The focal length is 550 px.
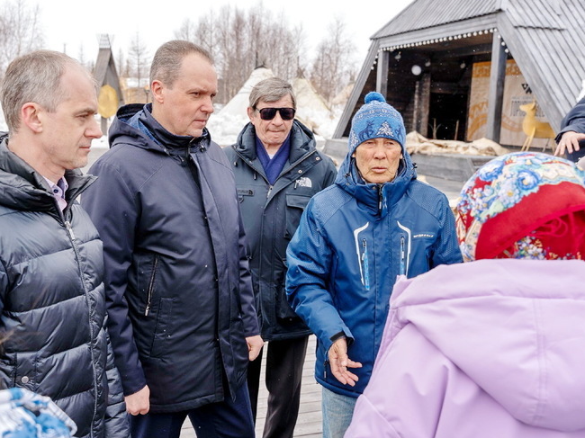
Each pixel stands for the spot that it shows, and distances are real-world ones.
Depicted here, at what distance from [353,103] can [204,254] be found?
17935mm

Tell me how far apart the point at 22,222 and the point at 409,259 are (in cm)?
136

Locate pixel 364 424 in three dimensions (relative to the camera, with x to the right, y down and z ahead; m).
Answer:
(0.15, 0.42, 1.13)

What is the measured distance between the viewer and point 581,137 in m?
3.71

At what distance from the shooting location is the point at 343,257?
6.94ft

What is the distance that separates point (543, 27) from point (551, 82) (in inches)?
75.5

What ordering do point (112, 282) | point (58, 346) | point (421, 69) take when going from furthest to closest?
point (421, 69) → point (112, 282) → point (58, 346)

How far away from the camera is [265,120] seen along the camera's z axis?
315 cm

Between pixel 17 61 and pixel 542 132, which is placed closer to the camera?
pixel 17 61

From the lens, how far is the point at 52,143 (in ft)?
5.40

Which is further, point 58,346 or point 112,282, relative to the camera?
point 112,282

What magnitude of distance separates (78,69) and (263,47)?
57.0m

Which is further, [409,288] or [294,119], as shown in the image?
[294,119]

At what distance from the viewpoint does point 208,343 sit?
2234mm

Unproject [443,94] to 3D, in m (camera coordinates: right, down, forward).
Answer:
(5.45, -4.49, 20.09)

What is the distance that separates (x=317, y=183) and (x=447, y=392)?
212 cm

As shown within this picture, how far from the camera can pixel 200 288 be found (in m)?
2.18

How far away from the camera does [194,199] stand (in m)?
2.22

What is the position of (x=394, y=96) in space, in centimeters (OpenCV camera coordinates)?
(365, -439, 1985)

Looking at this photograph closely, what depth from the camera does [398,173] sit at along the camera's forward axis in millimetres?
2272

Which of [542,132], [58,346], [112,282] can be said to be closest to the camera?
[58,346]

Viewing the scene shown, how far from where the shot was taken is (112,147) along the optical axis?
7.36ft

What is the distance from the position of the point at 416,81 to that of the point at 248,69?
36.3 metres
